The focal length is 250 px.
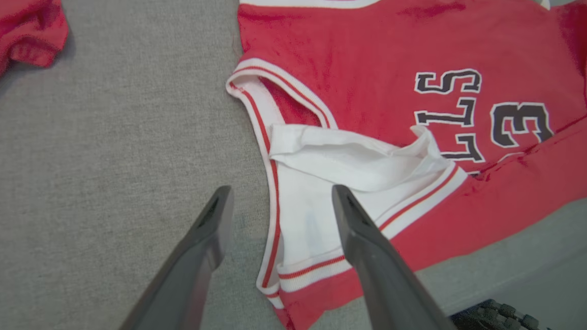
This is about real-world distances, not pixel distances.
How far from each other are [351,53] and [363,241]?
0.164m

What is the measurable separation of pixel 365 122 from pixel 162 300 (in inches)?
6.50

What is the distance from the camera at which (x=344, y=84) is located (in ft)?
0.612

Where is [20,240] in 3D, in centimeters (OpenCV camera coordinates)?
(-16.0, 4.5, 13.7)

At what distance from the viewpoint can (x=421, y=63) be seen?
212 mm

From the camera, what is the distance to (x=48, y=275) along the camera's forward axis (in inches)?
5.44

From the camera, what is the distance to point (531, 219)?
19.6cm

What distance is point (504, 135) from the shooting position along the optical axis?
0.215 m

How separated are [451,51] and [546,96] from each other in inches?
4.16

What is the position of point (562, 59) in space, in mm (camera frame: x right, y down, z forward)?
(288, -113, 255)

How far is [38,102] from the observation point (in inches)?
5.98

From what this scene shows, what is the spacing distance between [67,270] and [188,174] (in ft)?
0.286

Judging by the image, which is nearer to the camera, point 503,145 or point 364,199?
point 364,199

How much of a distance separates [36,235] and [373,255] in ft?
0.614

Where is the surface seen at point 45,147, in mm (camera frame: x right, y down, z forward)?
(-155, -11, 148)

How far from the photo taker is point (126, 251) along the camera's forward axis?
14.8 centimetres

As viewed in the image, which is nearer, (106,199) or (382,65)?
(106,199)

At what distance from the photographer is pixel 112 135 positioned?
0.513ft

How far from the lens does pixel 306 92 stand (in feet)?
0.577

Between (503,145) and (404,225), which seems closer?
(404,225)

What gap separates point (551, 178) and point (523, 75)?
101 millimetres
